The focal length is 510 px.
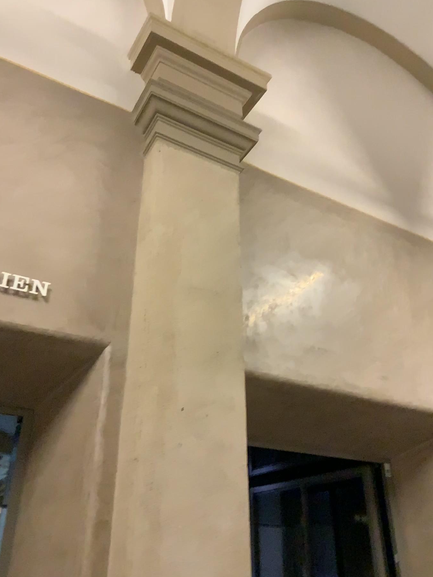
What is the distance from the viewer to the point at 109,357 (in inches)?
92.7

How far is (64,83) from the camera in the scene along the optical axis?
2.91 metres

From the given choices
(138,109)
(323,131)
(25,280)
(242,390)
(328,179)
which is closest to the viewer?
(25,280)

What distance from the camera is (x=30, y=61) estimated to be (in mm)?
2841

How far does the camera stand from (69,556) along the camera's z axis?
196 cm

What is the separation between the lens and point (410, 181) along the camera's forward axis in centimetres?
453

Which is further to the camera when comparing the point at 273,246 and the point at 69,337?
the point at 273,246

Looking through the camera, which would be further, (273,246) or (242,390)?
(273,246)

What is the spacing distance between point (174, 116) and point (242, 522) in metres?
2.15

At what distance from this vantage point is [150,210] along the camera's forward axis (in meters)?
2.59

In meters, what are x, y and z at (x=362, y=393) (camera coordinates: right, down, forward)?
(0.88, 0.63, 3.08)

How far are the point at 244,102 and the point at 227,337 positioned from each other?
5.51ft

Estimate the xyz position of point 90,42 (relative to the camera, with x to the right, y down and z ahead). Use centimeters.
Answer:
(-78, -153, 318)

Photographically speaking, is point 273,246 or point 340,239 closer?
point 273,246

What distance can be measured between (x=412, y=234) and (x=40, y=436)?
3.20m

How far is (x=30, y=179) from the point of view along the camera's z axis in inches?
98.8

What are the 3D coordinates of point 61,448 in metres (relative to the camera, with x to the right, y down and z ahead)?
(-0.68, 0.71, 2.27)

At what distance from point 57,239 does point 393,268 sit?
2.53m

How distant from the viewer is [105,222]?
8.68ft

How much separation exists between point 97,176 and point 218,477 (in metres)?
1.64

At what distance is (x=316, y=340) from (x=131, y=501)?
1525 mm

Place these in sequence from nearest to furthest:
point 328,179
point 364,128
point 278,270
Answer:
point 278,270 < point 328,179 < point 364,128

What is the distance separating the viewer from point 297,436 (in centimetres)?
331
